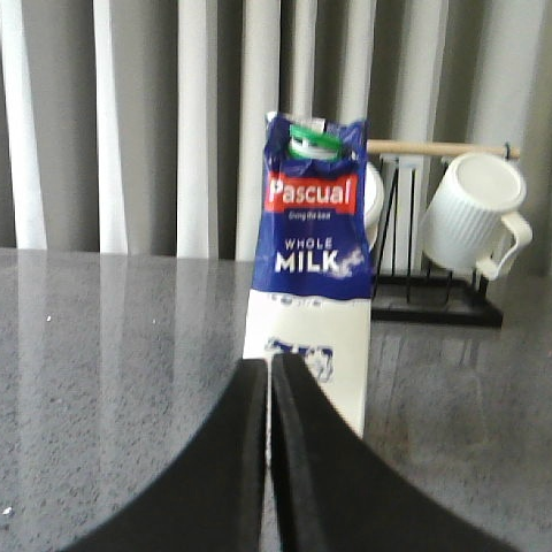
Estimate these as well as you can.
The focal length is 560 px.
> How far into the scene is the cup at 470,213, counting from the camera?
527 mm
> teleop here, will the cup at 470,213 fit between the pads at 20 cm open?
yep
